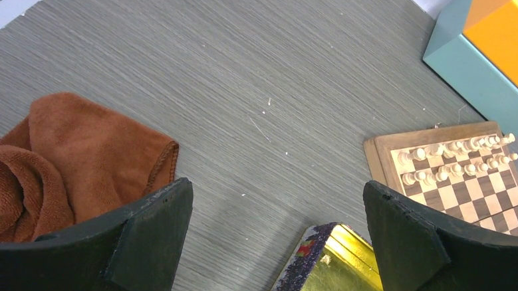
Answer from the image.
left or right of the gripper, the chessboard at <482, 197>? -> right
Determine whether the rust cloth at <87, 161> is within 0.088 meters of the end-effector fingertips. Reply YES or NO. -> NO.
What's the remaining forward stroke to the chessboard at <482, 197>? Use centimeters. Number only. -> 13.9
